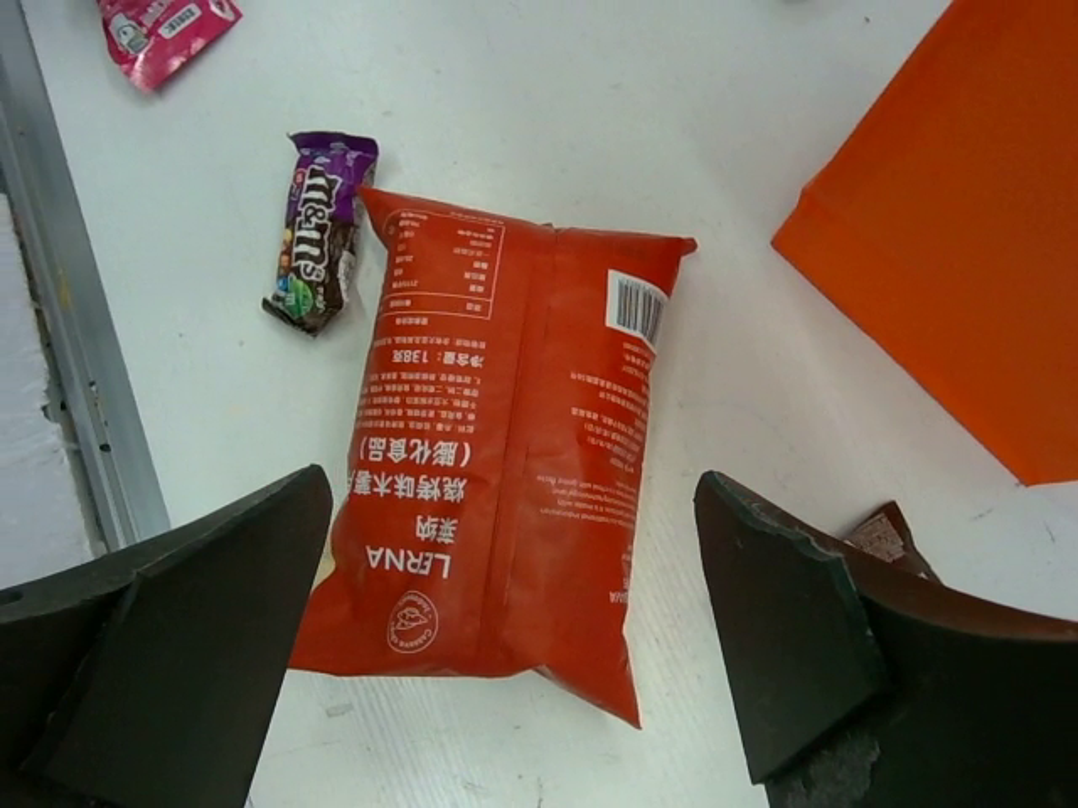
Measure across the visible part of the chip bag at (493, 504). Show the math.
True size: about 21.5 cm
Opposite edges: (467, 675), (537, 224)
Apparent size = sqrt((537 - 467)^2 + (675 - 224)^2) = 456 px
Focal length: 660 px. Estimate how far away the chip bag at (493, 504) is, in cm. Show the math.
Depth = focal length * true size / apparent size = 660 * 21.5 / 456 = 31.1 cm
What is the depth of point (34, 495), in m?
0.372
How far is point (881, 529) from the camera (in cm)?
36.2
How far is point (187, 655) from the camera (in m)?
0.091
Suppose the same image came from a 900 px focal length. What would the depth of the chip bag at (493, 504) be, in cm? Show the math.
Depth = focal length * true size / apparent size = 900 * 21.5 / 456 = 42.4 cm
